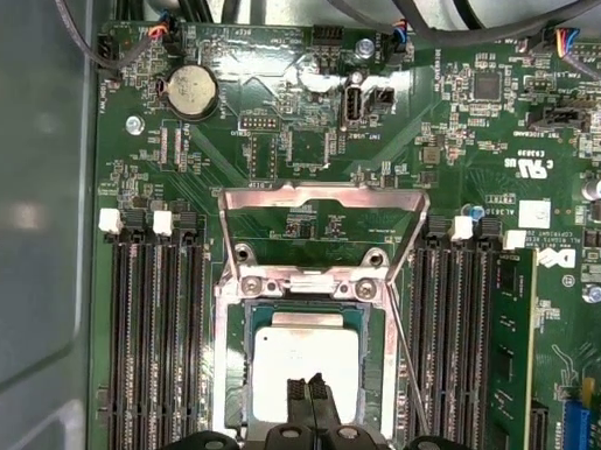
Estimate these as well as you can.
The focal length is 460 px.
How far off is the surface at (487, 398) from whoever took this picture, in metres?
About 0.189 metres.
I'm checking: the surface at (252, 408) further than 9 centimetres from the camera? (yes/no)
Yes.
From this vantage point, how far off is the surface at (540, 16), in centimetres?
About 18.7 centimetres.
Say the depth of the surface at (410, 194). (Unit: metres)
About 0.135 metres.
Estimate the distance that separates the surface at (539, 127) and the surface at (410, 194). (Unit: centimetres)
About 9.8 centimetres.
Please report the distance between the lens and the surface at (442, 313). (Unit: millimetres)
About 191 millimetres.
